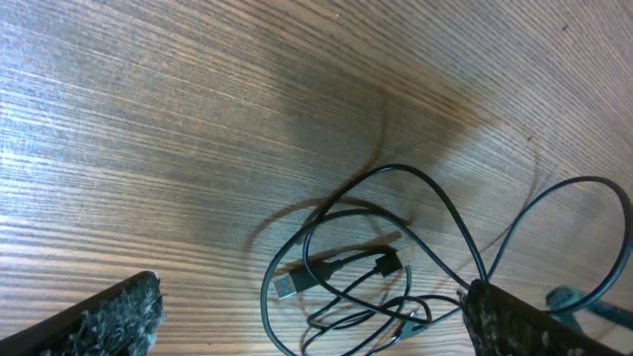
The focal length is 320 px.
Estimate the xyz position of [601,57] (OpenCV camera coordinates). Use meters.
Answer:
(0.189, -0.081, 0.211)

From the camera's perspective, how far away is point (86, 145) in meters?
0.134

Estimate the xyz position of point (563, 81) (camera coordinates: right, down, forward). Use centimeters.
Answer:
(16.4, -6.5, 21.1)

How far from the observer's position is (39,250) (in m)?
0.152

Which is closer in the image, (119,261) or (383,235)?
(119,261)

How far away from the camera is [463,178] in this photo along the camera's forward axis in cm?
23.1

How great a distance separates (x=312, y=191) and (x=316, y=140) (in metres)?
0.033

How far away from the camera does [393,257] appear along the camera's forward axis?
244mm

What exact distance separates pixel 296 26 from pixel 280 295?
17.3cm

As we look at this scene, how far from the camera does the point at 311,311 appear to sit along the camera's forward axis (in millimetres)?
259

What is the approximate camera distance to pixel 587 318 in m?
0.574

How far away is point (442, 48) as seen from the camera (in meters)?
0.167

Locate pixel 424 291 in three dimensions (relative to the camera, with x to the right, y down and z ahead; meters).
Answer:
(0.103, 0.107, 0.305)

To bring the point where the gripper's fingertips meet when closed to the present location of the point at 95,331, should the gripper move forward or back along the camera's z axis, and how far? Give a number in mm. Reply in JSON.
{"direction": "back", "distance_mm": 27}

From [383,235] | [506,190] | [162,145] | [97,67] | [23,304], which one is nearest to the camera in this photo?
[97,67]

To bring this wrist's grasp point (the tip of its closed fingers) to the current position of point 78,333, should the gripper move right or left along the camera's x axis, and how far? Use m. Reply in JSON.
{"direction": "left", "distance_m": 0.047}

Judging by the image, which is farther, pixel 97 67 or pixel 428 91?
pixel 428 91

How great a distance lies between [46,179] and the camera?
0.136 meters

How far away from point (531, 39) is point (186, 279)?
0.248m

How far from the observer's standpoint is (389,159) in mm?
197

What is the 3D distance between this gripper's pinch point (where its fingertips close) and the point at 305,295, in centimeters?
15.9

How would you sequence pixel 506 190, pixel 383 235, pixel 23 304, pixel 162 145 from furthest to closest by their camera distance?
pixel 506 190 > pixel 383 235 > pixel 23 304 > pixel 162 145

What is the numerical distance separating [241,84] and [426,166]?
131mm

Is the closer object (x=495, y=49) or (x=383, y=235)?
(x=495, y=49)

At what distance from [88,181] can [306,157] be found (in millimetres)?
103

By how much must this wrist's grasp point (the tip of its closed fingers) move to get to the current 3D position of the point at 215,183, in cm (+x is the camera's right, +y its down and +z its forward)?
(-5.1, -3.1, 7.0)

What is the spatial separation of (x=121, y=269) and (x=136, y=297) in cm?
11.1
